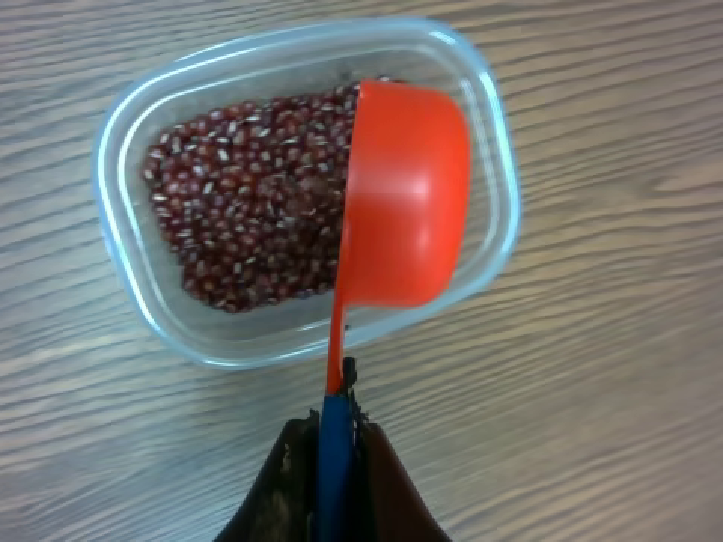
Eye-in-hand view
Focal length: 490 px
Camera distance of pixel [449, 493]?
A. 18 centimeters
B. 49 centimeters
C. 29 centimeters
D. 82 centimeters
C
Please report the distance between the lens and pixel [472, 187].
A. 11 centimeters
B. 22 centimeters
B
If you measured straight from pixel [33, 471] to pixel [326, 481] with a ruler, what would you get?
A. 14 centimeters
B. 23 centimeters
B
Where along the depth axis is pixel [326, 481], counting from the camera?
A. 7 centimeters
B. 14 centimeters
A
I want to know how far pixel [23, 273] is from pixel [541, 240].
A. 11 centimeters
B. 44 centimeters
C. 27 centimeters
D. 17 centimeters
C
How much more depth does pixel [541, 240] have than pixel [70, 264]?
A. 6 centimeters
B. 11 centimeters
A
Estimate the distance between the camera and pixel [23, 273].
A. 22 centimeters
B. 10 centimeters
A
